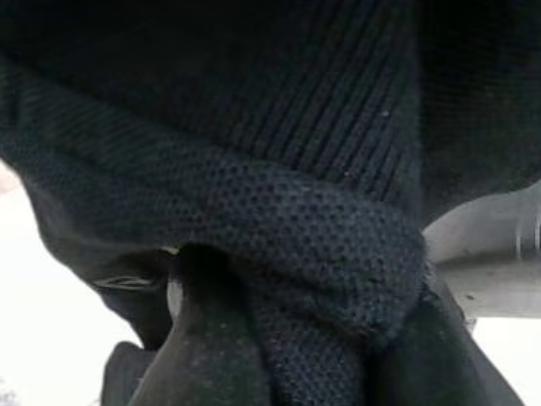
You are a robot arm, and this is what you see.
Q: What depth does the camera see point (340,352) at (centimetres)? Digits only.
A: 6
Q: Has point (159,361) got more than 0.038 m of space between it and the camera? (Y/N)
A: Y
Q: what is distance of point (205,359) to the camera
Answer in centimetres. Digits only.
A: 6
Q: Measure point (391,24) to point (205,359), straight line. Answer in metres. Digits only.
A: 0.04
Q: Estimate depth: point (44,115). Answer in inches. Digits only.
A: 3
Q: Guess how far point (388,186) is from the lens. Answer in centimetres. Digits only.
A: 6
